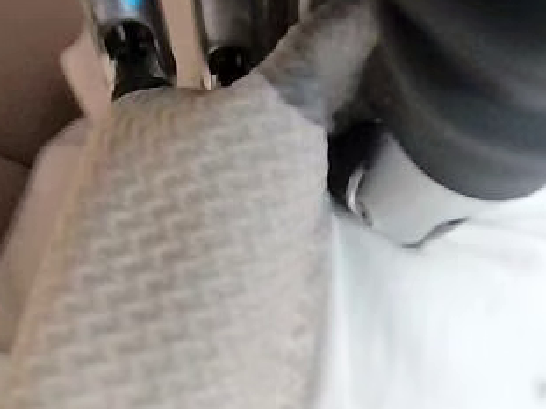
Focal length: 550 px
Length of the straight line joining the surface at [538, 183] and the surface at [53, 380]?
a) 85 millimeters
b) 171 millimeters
a
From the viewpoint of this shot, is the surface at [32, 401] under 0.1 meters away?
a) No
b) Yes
b
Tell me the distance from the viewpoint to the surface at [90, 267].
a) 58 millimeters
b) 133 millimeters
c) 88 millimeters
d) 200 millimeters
c
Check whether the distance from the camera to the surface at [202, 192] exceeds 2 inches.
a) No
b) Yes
b
